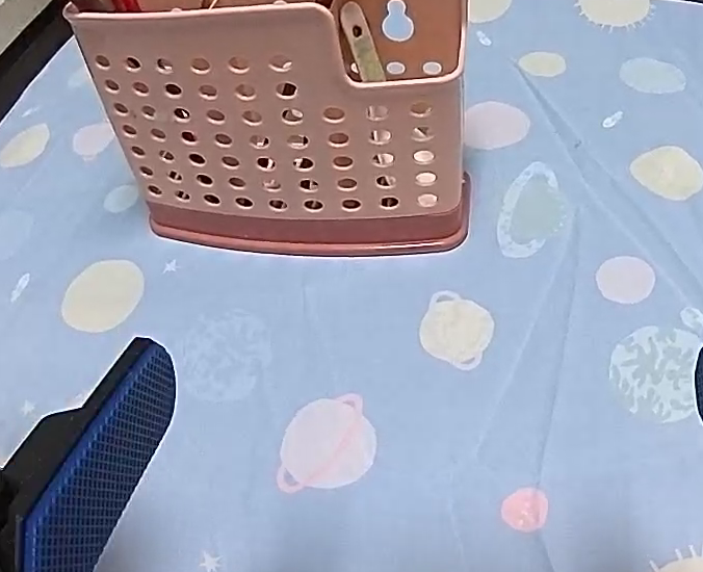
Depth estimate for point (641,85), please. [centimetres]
39.7

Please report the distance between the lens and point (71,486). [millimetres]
78

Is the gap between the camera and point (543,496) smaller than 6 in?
no

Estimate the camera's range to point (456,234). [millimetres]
337

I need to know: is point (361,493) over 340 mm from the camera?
no

